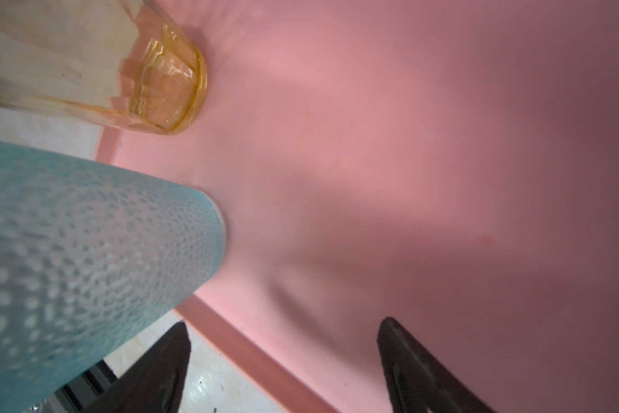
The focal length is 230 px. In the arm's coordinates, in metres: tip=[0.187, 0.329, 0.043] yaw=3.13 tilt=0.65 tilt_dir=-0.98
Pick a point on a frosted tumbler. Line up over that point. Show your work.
Frosted tumbler: pixel (90, 242)
Spot straight below the gripper: (303, 307)
Error right in the picture: about -0.038 m
Error up in the picture: about 0.038 m
Picture right, in the arm's axes = (cos(yaw), sin(yaw)) = (cos(3.13), sin(3.13)) = (-1.000, 0.012)
Picture up, in the arm's axes = (-sin(yaw), cos(yaw)) = (-0.012, -1.000)
Move = error right * picture right + error up * picture up = -0.038 * (-1.000, 0.012) + 0.038 * (-0.012, -1.000) = (0.038, -0.038) m
Goal = tip + move = (0.187, 0.329) + (0.038, -0.038) = (0.225, 0.291) m
Distance to move = sqrt(0.038^2 + (-0.038)^2) = 0.054 m
Lined up to begin with (within 0.02 m)? 0.054 >= 0.02, so no
